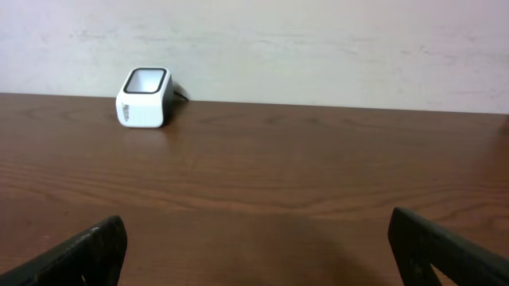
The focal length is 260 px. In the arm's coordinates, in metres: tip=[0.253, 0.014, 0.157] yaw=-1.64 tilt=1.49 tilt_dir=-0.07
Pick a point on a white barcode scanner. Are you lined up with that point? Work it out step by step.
White barcode scanner: pixel (145, 94)
Spot straight below the gripper: below the image
Error right in the image ≈ -0.200 m
Error up in the image ≈ 0.392 m
Image right, in the arm's axes = (cos(yaw), sin(yaw)) = (cos(-1.64), sin(-1.64)) = (-0.069, -0.998)
Image up, in the arm's axes = (-sin(yaw), cos(yaw)) = (0.998, -0.069)
Move = error right · image right + error up · image up = -0.200 · (-0.069, -0.998) + 0.392 · (0.998, -0.069) = (0.405, 0.173) m
New position = tip + move = (0.253, 0.014) + (0.405, 0.173) = (0.658, 0.187) m
Length of the move = √(0.405² + 0.173²) = 0.440 m
Lined up (within 0.02 m)? 0.440 ≥ 0.02, so no
